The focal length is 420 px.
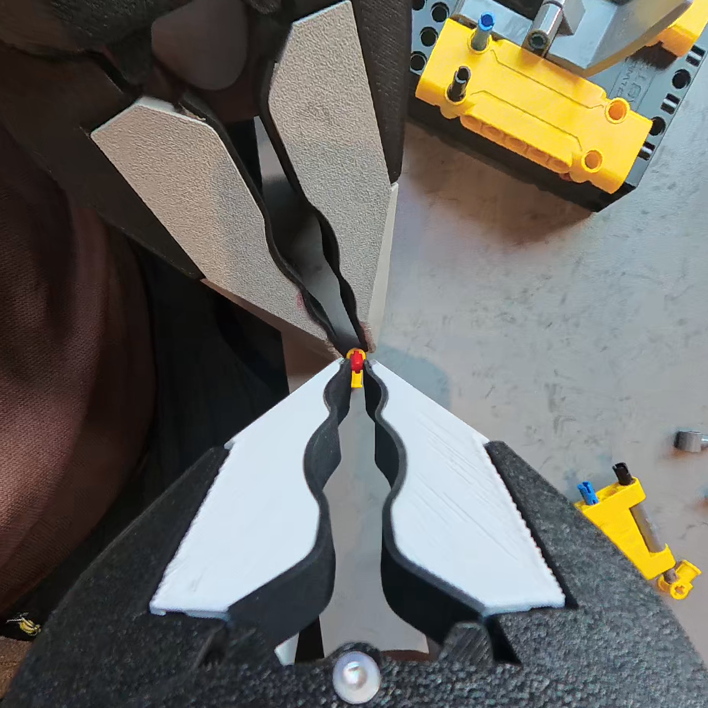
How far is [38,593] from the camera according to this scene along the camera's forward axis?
25.4 cm

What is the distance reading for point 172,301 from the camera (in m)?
0.27

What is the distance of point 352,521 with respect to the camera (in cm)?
17.2

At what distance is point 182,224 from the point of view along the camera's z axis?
0.381ft

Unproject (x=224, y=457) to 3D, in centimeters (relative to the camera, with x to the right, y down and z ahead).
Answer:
(-2.9, 2.4, 9.1)

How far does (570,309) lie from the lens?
0.17 metres

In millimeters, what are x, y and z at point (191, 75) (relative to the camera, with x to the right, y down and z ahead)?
(-42, -69, 120)

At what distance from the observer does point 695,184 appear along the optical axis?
0.17 m

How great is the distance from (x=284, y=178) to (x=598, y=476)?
0.18 metres

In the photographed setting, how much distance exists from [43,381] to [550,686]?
0.21 metres

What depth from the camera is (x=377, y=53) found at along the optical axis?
0.354 ft

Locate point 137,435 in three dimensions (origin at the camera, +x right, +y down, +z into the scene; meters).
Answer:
(-0.129, 0.051, 0.247)

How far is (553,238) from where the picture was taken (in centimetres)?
17.5

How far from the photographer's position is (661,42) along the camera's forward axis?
149 mm
